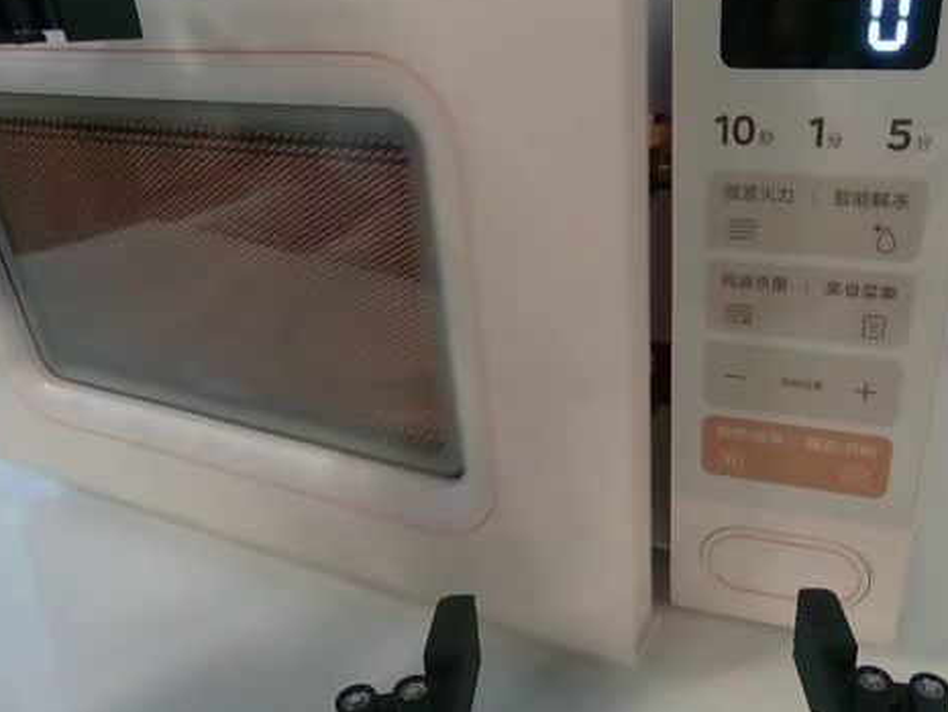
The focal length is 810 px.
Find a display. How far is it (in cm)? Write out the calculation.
Pixel: (869, 17)
Edge pixels: (722, 16), (938, 16)
Apparent span = 938 − 722 = 216 px
Real span ≈ 5.2 cm
Depth = focal length × real span ÷ apparent span = 810 × 5.2 ÷ 216 = 19.5 cm
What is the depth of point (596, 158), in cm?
20.4
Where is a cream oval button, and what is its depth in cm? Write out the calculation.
Pixel: (751, 560)
Edge pixels: (699, 552), (868, 581)
Apparent span = √((868 − 699)² + (581 − 552)²) = 171 px
Real span ≈ 5.7 cm
Depth = focal length × real span ÷ apparent span = 810 × 5.7 ÷ 171 = 27.0 cm
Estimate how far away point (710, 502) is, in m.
0.27
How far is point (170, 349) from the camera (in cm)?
32.0
